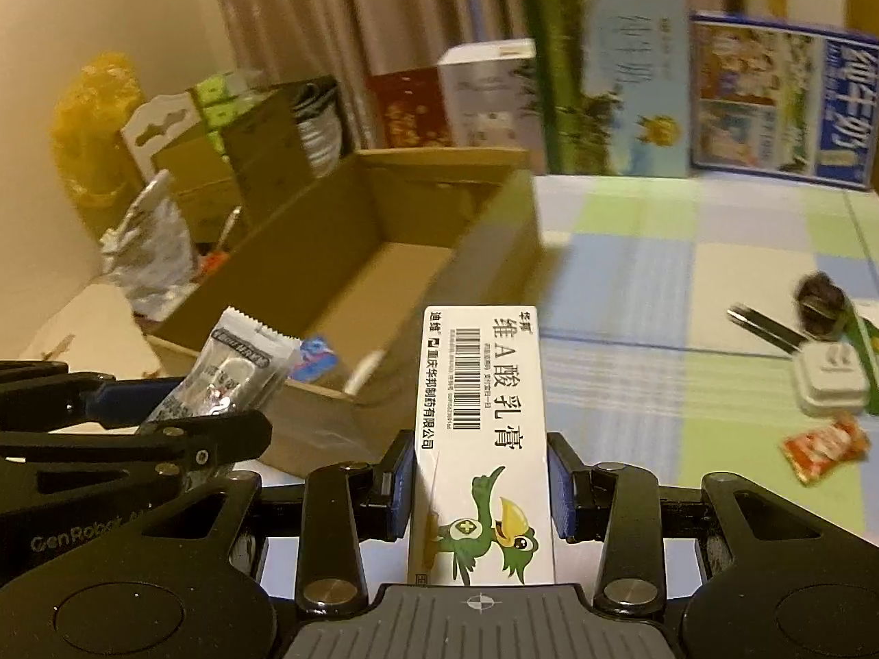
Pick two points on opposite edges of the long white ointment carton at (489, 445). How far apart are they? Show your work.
Physical size ~ 3.5 cm
Opposite edges: (414, 445), (547, 445)
Size in pixels = 547 - 414 = 133 px
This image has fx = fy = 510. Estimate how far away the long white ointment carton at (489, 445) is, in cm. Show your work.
Depth = focal length * physical size / size in pixels = 510 * 3.5 / 133 = 13.4 cm
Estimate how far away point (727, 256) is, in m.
0.52
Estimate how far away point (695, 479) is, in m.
0.33
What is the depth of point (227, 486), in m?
0.08
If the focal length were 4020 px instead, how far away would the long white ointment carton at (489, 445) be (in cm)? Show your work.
Depth = focal length * physical size / size in pixels = 4020 * 3.5 / 133 = 105.8 cm
